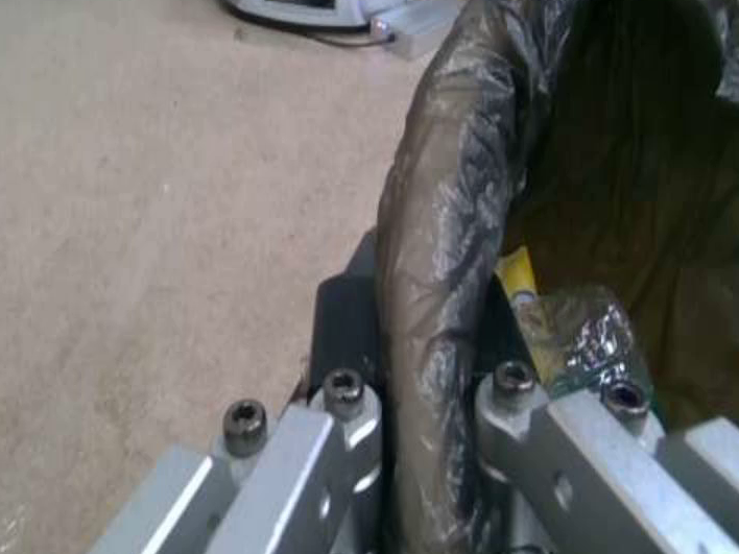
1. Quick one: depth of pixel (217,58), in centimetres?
101.7 centimetres, roughly.
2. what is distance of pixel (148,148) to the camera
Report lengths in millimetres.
The camera is 810 millimetres from pixel (148,148).
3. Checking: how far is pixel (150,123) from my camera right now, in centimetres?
Roughly 85.6 centimetres from the viewpoint.
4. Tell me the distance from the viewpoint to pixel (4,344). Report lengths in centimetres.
Around 55.7 centimetres.
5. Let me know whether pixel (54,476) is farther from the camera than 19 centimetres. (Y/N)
Y
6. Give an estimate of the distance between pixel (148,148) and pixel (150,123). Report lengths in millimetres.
Around 64 millimetres, point to point.
